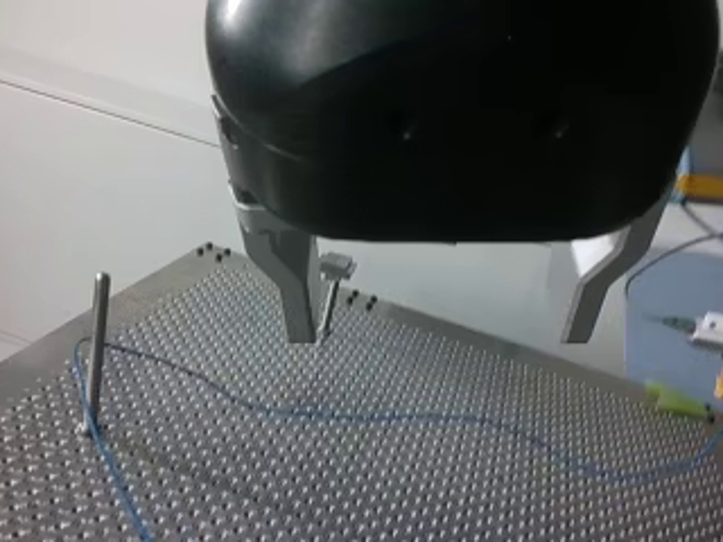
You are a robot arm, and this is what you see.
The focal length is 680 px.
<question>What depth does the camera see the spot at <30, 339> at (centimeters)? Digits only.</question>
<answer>186.0</answer>
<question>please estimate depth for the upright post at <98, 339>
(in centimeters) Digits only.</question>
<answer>59.3</answer>
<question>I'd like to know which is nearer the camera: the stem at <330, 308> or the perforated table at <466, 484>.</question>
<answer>perforated table</answer>
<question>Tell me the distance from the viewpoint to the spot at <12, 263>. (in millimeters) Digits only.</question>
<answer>1788</answer>
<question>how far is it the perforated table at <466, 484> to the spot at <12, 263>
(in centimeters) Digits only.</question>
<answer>150.5</answer>
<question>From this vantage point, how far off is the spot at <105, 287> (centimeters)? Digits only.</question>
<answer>57.5</answer>
